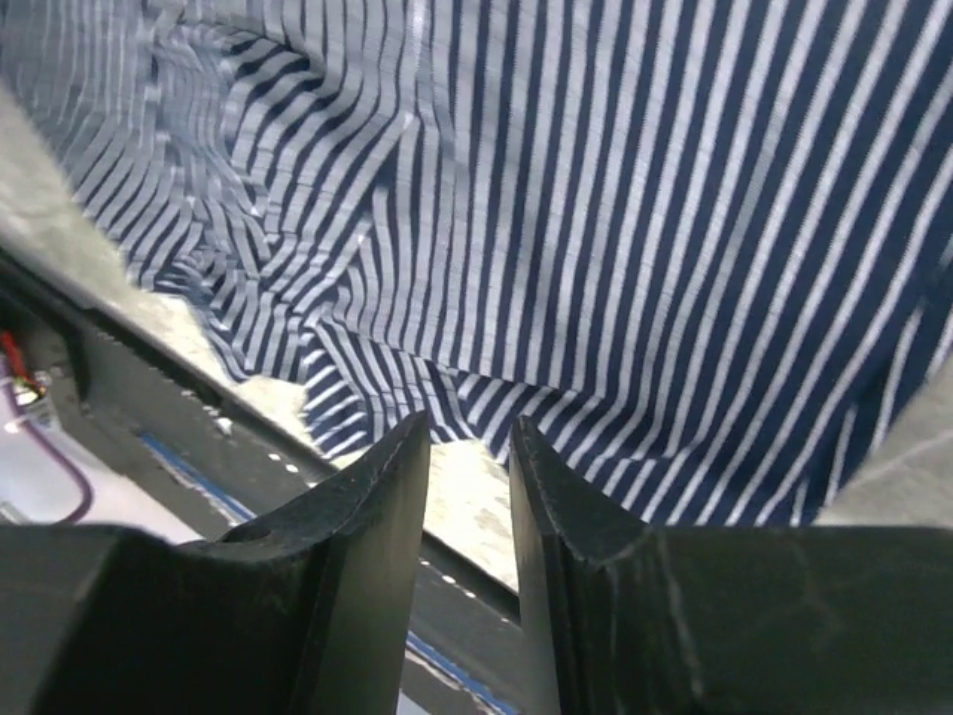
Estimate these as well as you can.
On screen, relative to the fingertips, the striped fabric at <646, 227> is higher.
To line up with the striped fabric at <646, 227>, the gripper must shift right.
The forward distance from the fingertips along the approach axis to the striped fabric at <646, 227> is 3.1 cm.
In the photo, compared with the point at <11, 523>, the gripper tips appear higher.
